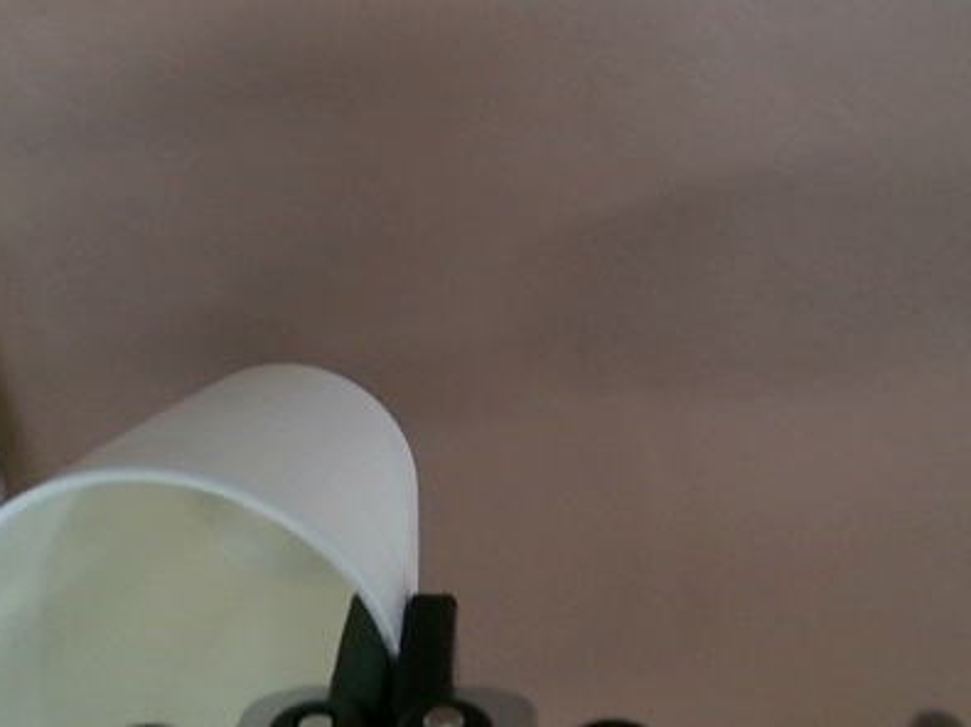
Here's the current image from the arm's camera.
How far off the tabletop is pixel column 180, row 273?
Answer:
It's 0.0 inches up.
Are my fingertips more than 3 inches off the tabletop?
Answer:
Yes
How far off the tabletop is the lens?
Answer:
It's 11.8 inches up.
